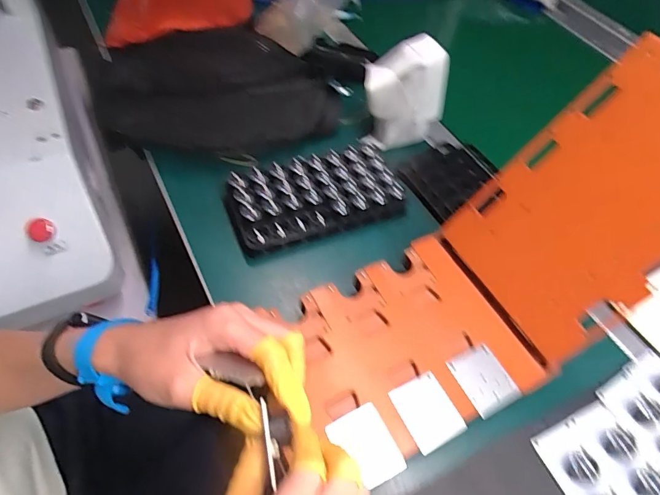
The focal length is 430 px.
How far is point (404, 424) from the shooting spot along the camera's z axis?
342mm

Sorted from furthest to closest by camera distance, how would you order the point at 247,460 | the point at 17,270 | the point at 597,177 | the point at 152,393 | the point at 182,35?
the point at 182,35
the point at 17,270
the point at 597,177
the point at 152,393
the point at 247,460

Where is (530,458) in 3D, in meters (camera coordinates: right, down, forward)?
(0.169, 0.179, 0.363)

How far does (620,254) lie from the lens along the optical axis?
0.361 metres

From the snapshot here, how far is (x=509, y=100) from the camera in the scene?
1.086 meters

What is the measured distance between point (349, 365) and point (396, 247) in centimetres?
16.2

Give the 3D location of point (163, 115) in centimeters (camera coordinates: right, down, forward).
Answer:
(-20.7, -16.4, 53.4)

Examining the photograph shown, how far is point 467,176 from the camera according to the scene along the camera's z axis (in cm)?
53.6

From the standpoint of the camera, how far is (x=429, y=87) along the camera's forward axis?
522mm

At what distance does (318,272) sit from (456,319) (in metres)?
0.149

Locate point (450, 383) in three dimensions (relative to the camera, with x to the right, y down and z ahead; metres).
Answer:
(0.103, 0.116, 0.366)

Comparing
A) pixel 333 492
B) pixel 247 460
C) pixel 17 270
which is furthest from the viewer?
pixel 17 270

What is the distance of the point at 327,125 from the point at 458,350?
1.066 ft

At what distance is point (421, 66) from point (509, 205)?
197mm

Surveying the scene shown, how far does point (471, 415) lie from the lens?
353mm

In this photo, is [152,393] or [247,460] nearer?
[247,460]

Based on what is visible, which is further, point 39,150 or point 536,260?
point 39,150

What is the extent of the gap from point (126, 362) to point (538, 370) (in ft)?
1.089

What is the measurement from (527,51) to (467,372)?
32.67 inches

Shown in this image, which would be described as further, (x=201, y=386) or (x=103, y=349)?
(x=103, y=349)

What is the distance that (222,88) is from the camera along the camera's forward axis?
557 millimetres

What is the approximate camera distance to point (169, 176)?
1.649ft

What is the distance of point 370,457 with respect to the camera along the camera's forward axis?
32.4 centimetres
